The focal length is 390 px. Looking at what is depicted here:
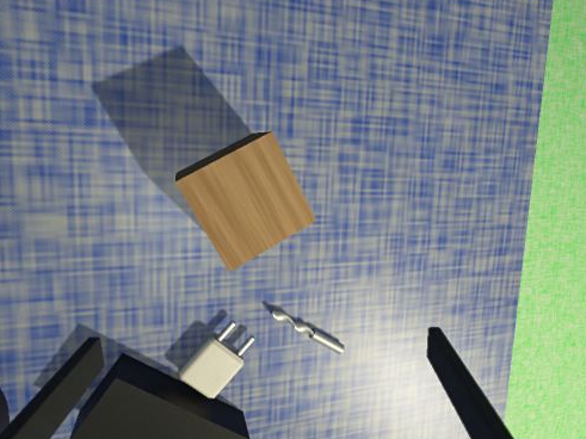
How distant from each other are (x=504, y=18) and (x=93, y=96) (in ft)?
1.04

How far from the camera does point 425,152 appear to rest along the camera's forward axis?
0.31 metres

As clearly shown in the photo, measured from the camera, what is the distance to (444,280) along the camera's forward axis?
1.104 feet

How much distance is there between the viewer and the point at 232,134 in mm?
261

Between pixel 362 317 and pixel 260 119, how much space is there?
0.581 ft

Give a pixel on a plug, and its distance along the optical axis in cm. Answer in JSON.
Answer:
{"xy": [213, 363], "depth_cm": 27.5}

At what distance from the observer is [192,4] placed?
0.24 m

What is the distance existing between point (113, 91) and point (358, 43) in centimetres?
17.0

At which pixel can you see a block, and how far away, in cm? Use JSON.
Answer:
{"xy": [159, 425], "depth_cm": 25.6}

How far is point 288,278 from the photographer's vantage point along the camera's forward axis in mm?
294

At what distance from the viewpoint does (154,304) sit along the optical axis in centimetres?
27.0

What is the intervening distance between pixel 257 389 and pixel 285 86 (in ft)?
0.74

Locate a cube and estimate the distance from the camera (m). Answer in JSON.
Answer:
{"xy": [246, 198], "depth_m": 0.214}

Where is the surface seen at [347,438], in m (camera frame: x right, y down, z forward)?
(0.047, 0.184, 0.338)

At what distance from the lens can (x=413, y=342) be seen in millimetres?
339

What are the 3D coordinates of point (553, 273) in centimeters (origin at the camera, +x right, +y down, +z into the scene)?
(82.8, 17.1, 122.4)

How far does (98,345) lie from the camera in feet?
0.36
